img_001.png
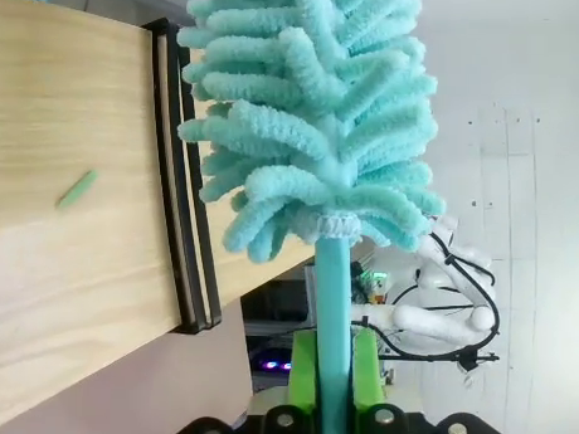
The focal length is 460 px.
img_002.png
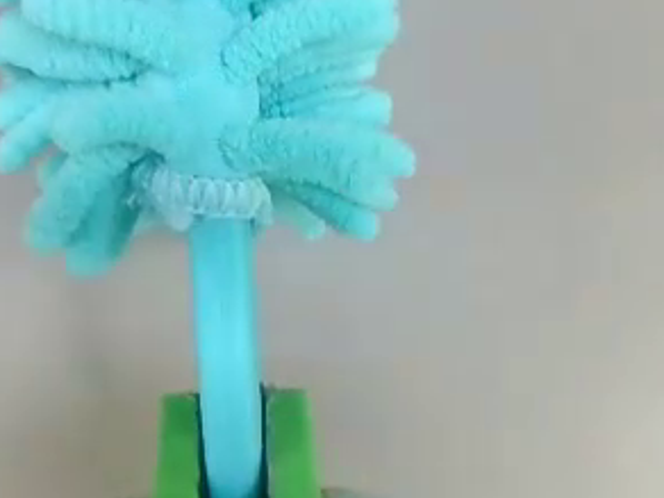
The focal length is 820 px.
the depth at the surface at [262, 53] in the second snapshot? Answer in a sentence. It's about 4.8in away.
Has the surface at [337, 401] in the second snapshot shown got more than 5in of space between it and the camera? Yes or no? Yes
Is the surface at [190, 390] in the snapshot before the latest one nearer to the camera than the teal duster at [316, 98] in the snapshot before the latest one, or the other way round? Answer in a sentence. The closer one is the teal duster at [316, 98] in the snapshot before the latest one.
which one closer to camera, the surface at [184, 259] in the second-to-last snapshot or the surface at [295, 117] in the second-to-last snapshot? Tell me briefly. Should be the surface at [295, 117] in the second-to-last snapshot.
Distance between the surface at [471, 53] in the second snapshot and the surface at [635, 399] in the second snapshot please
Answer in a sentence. It's about 5.8in.
